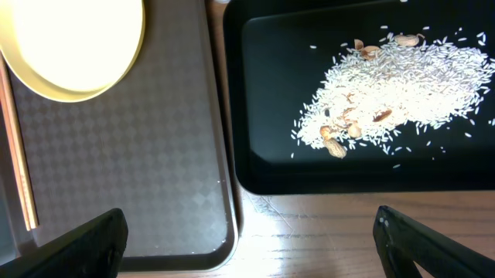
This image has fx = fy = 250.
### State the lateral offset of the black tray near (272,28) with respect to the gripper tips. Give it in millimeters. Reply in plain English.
The sideways correction needed to align the end effector with the black tray near (272,28) is 27 mm to the right.

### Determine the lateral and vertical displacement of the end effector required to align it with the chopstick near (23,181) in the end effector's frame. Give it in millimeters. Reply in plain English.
The in-plane displacement from the gripper axis to the chopstick near (23,181) amounts to 292 mm to the left and 117 mm down.

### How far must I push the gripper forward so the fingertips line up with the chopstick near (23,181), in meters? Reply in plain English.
The approach depth from the fingertips to the chopstick near (23,181) is about 0.198 m.

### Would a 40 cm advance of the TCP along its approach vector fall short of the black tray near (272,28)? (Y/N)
N.

